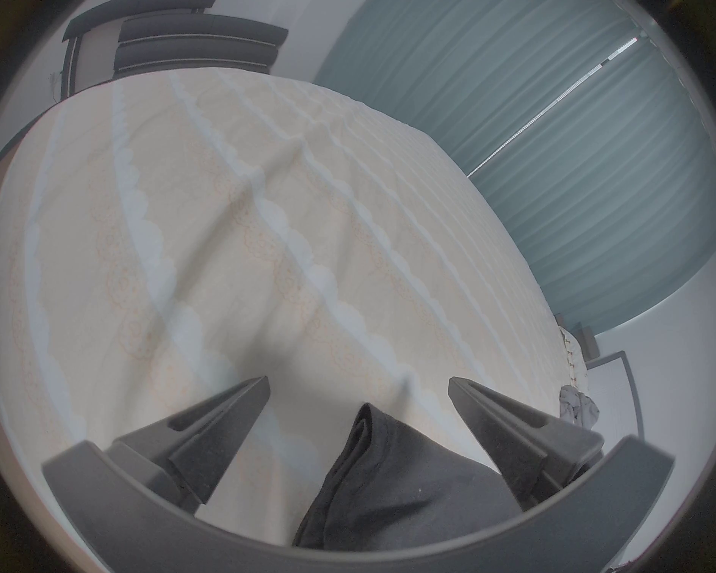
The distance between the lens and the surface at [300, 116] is 0.210 m.
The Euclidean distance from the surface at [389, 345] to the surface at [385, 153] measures 0.317 m.
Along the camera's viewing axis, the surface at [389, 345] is 0.129 m out.
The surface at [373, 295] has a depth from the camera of 0.140 m.
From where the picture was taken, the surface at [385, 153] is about 0.297 m away.
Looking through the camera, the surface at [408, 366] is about 0.130 m away.
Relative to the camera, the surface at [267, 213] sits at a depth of 0.117 m.
